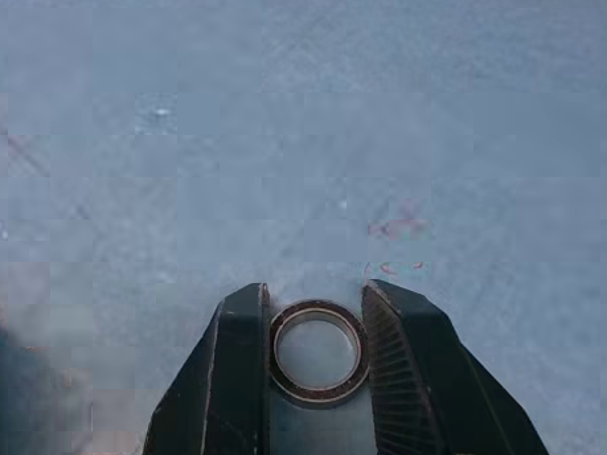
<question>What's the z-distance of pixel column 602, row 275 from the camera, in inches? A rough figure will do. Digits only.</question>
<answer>5</answer>
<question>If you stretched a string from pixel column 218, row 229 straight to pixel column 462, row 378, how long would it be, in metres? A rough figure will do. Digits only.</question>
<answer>0.07</answer>
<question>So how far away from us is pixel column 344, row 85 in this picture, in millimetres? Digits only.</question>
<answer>152</answer>
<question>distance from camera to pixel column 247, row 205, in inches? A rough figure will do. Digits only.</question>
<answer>5</answer>
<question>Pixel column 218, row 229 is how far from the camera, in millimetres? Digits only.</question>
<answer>120</answer>
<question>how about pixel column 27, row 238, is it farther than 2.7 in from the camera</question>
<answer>yes</answer>
